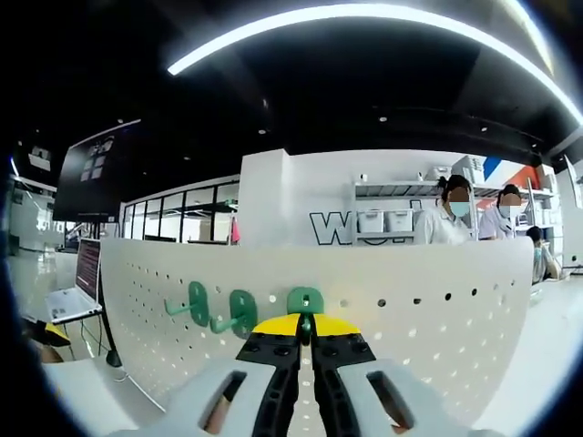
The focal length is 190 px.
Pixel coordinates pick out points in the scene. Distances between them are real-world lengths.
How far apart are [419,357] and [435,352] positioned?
1.5cm

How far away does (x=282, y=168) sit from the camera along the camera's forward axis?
2726 millimetres

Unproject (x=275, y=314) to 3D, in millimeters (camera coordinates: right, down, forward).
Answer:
(-20, 68, 132)

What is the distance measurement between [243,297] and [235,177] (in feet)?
12.61

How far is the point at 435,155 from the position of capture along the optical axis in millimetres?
2313

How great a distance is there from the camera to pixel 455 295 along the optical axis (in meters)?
0.10

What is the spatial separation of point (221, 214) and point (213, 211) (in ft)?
0.73

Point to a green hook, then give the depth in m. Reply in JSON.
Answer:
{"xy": [305, 301], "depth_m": 0.121}

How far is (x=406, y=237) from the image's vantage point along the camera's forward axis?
1931mm

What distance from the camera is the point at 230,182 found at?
143.59 inches

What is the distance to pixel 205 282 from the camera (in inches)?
5.95

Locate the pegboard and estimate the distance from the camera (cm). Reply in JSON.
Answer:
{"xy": [437, 319], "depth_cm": 10.1}

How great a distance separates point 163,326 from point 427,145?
10.918 ft

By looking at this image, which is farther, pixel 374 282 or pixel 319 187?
pixel 319 187

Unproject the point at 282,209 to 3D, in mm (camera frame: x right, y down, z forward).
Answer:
(-269, -191, 2658)

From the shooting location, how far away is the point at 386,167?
252.5 cm

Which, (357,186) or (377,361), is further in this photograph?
(357,186)

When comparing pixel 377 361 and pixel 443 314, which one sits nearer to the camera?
pixel 377 361

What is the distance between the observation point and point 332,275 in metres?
0.12
